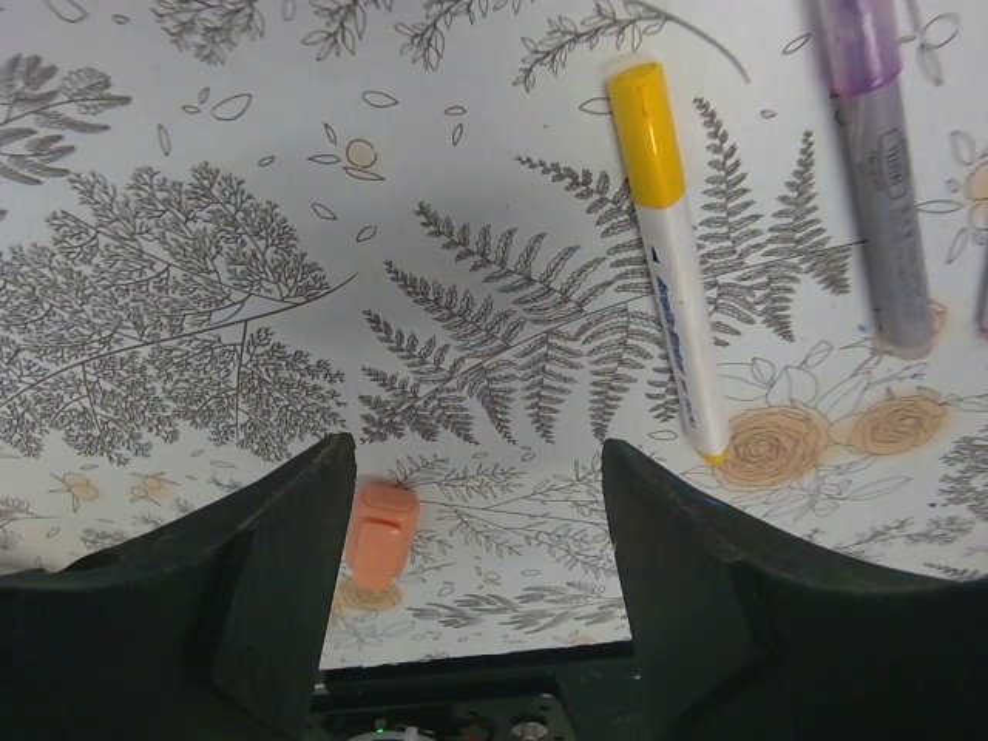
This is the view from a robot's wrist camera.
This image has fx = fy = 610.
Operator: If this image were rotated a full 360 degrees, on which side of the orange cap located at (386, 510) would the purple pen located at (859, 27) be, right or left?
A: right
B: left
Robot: A
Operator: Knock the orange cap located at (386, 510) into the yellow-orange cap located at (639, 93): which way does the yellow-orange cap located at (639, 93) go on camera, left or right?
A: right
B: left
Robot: A
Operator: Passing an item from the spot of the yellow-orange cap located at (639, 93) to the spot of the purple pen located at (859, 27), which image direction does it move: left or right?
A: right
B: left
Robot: A
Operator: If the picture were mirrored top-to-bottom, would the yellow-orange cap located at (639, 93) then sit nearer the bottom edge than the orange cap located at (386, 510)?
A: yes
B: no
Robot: A
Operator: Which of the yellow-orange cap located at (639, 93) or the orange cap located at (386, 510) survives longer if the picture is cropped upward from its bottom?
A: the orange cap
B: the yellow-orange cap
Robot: B
